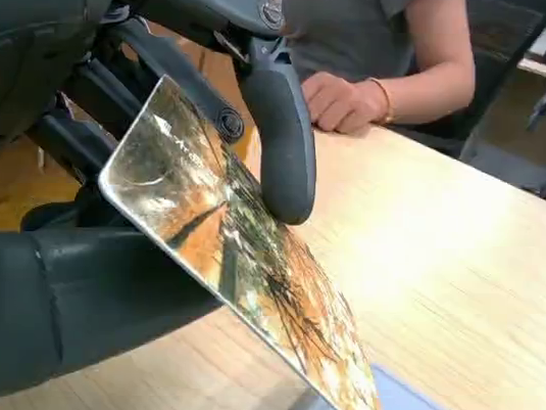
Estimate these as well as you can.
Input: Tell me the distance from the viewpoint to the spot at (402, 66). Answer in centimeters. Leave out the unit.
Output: 74.4
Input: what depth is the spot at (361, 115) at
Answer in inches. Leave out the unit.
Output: 18.7
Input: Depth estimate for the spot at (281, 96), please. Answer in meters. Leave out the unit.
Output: 0.137
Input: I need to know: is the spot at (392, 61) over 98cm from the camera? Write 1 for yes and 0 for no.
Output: 0
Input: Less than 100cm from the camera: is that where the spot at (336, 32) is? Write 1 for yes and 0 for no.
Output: 1
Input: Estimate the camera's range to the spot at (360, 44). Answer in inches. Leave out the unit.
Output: 28.3
